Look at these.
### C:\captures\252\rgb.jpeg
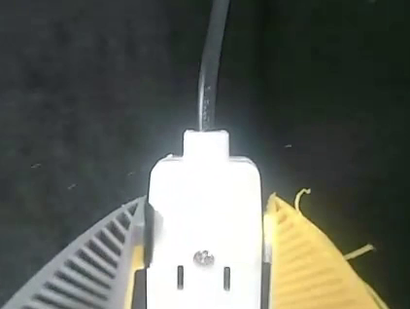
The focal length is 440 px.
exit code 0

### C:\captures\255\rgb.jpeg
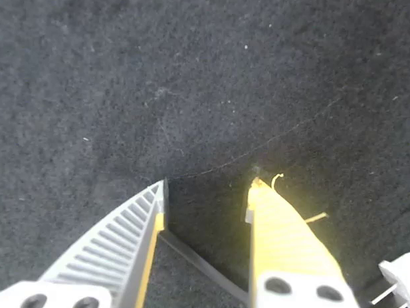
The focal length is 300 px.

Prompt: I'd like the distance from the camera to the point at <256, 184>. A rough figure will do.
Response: 116 mm

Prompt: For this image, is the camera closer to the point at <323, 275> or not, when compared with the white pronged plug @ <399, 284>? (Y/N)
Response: Y

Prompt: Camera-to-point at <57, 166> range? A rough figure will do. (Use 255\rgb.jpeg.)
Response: 107 mm

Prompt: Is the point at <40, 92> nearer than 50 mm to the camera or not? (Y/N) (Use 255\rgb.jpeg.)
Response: N

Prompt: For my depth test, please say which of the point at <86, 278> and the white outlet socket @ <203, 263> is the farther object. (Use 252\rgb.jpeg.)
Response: the white outlet socket @ <203, 263>

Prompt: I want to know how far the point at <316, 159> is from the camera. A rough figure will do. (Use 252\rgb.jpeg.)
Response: 162 mm

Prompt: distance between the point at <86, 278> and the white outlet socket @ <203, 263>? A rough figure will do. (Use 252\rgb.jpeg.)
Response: 38 mm

